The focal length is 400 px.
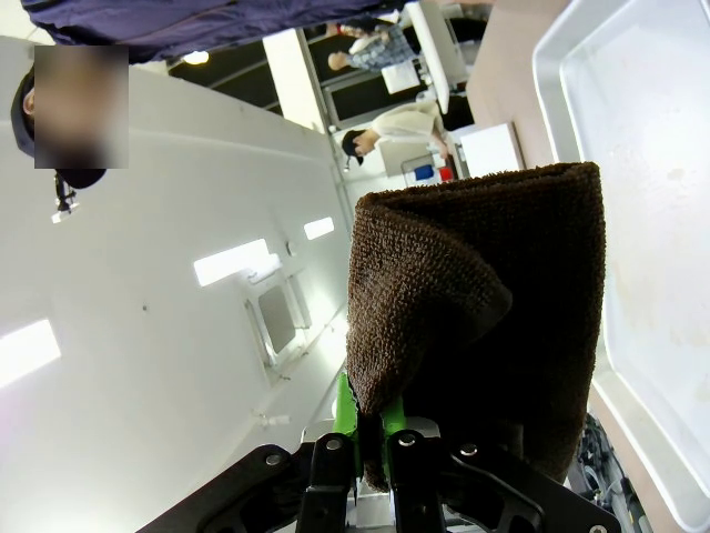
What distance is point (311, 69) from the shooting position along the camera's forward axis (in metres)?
6.428

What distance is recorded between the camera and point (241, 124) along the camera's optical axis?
3764 millimetres

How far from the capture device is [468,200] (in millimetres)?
109

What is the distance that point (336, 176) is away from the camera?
6.294 m

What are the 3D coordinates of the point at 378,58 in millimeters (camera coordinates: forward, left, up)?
(3858, -256, 2287)

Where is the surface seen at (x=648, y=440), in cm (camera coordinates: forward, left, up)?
(25.8, -25.0, -14.1)

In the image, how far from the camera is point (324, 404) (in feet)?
12.421

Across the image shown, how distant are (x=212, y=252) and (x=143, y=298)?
0.817 meters

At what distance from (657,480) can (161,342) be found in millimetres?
2366

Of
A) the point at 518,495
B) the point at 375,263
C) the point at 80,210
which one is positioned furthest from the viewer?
the point at 80,210

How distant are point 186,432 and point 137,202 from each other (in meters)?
1.412

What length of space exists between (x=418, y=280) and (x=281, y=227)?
401.7cm

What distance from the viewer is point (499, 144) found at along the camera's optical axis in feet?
2.159

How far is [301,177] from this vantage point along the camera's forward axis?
16.164 ft

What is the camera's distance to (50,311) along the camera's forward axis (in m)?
1.479

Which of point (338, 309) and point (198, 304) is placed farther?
point (338, 309)

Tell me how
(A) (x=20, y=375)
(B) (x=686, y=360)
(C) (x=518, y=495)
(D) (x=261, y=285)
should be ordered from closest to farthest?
1. (C) (x=518, y=495)
2. (B) (x=686, y=360)
3. (A) (x=20, y=375)
4. (D) (x=261, y=285)

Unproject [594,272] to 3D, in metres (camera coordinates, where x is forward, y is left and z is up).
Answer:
(0.107, -0.072, 0.001)

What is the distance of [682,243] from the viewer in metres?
0.200

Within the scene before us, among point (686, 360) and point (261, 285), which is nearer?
point (686, 360)

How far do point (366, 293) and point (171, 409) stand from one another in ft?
7.663

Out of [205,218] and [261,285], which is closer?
[205,218]

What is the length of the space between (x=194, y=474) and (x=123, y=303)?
107.4 centimetres
